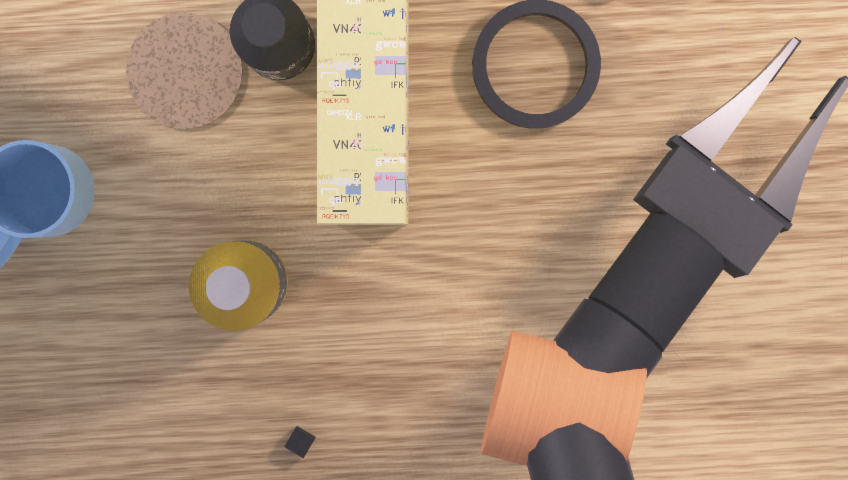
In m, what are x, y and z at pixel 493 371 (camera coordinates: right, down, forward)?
(0.053, 0.100, 1.807)

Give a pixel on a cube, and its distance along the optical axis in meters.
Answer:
(300,442), 1.791 meters

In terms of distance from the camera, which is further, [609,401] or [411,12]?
[411,12]

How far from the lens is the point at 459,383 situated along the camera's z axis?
1.81m

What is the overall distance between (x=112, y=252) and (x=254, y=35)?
26.1 cm

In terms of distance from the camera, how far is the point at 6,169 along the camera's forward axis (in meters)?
1.78

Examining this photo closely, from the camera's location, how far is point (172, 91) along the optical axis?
180.2cm

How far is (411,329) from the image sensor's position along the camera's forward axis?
1.81 m

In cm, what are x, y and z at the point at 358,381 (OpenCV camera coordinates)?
(-5.0, 10.7, 180.7)

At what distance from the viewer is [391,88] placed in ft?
4.97

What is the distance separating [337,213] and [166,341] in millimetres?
336

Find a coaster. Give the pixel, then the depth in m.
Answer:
(183, 71), 1.802 m

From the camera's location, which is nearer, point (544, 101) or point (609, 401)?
point (609, 401)

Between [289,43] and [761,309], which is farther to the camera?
[761,309]

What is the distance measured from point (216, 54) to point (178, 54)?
0.03m

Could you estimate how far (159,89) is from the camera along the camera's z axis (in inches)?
70.94

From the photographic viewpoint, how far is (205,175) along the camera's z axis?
1.81 m

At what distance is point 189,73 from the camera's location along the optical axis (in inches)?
70.93

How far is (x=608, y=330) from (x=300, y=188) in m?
0.31
